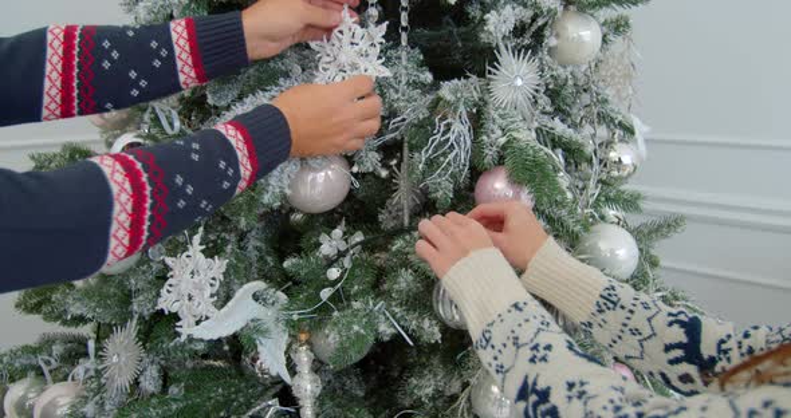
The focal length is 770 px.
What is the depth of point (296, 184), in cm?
92.8
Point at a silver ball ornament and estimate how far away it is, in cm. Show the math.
Location: (321, 185)
Edges: (291, 204), (347, 166)
Apparent size = sqrt((347 - 291)**2 + (204 - 166)**2) = 68 px
Actual size ~ 8.2 cm
Depth = focal length * actual size / apparent size = 770 * 8.2 / 68 = 92.9 cm
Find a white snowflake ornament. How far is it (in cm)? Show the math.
Location: (192, 284)
Edges: (180, 331), (203, 229)
Apparent size = sqrt((203 - 180)**2 + (331 - 229)**2) = 105 px
Actual size ~ 12.5 cm
Depth = focal length * actual size / apparent size = 770 * 12.5 / 105 = 91.7 cm
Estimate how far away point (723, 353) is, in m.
0.797
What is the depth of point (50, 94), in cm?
92.8
